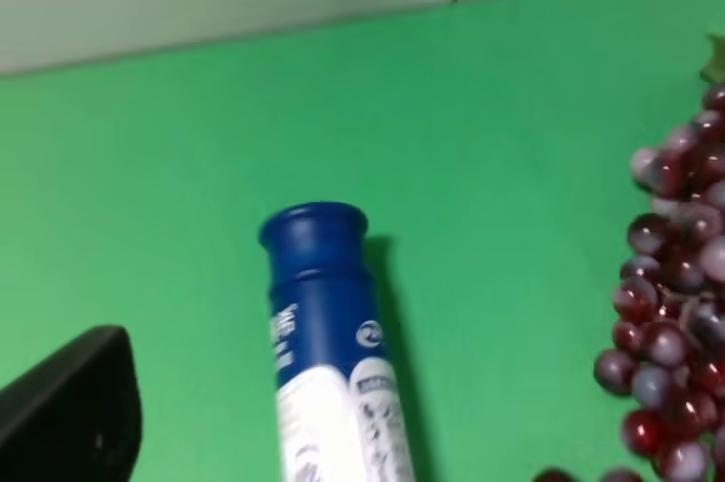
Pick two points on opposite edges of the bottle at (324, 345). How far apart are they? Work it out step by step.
Actual size ≈ 4.6 cm
Edges: (273, 350), (382, 340)
Size in pixels = √((382 − 273)² + (350 − 340)²) = 109 px
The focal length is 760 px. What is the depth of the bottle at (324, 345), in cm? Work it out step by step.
Depth = focal length × actual size / size in pixels = 760 × 4.6 / 109 = 32.1 cm
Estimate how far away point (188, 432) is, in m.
0.332
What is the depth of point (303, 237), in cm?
32.7
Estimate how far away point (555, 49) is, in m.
0.473
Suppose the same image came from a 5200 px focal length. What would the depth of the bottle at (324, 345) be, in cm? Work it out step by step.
Depth = focal length × actual size / size in pixels = 5200 × 4.6 / 109 = 219.4 cm
